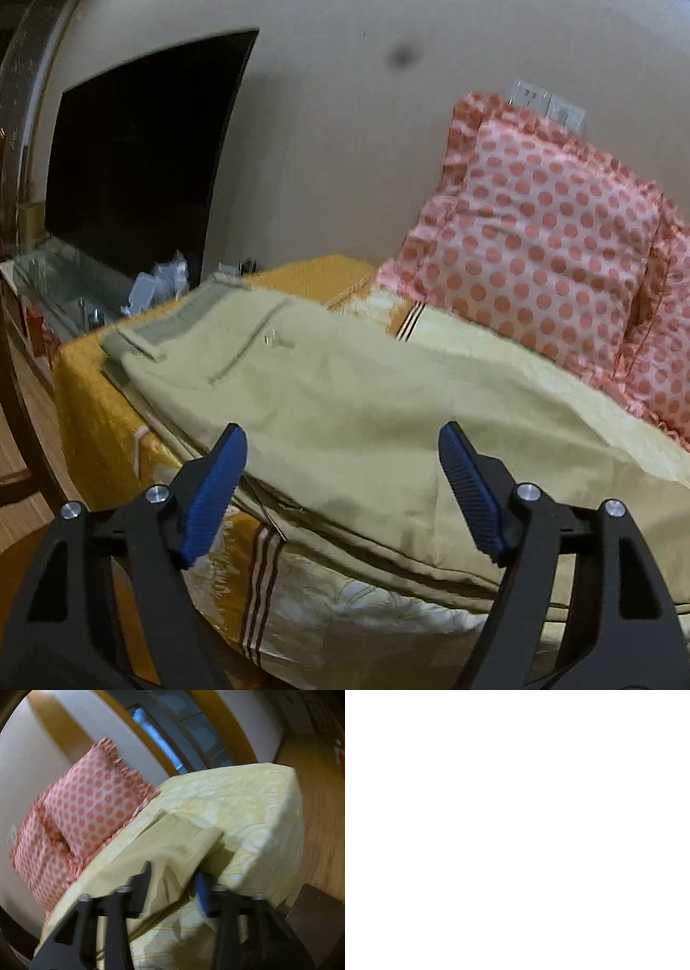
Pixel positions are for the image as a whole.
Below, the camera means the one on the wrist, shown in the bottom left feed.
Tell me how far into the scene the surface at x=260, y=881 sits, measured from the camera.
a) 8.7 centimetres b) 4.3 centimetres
a) 8.7 centimetres
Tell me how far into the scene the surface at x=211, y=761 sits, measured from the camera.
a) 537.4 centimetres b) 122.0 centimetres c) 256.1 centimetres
b) 122.0 centimetres
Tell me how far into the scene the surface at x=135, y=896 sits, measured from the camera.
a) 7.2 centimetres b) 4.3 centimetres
a) 7.2 centimetres
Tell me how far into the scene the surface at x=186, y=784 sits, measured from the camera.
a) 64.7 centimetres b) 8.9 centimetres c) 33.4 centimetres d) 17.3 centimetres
c) 33.4 centimetres
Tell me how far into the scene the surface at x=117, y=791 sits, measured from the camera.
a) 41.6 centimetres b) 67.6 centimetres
a) 41.6 centimetres
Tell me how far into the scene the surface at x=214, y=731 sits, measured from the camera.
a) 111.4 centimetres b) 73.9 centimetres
a) 111.4 centimetres
